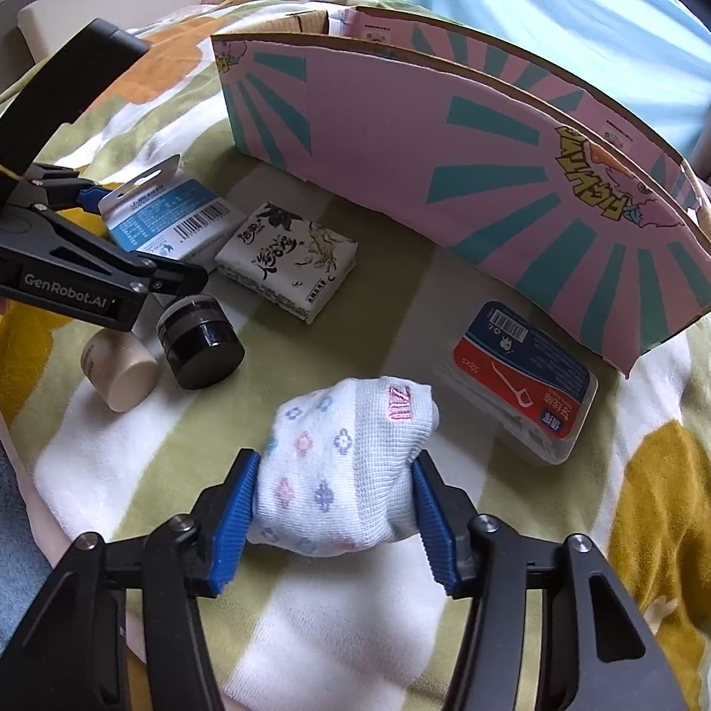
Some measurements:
How broad is the sock located at (x=335, y=487), in mm?
about 48 mm
Distance of the sock located at (x=335, y=487) from the lens, in mm?
about 94 mm
I'd like to know the distance between the blanket located at (x=374, y=637) and the sock located at (x=335, y=487). Answer in mm.
about 72 mm
Camera distance of the blanket located at (x=374, y=637), in mm?
about 100 mm
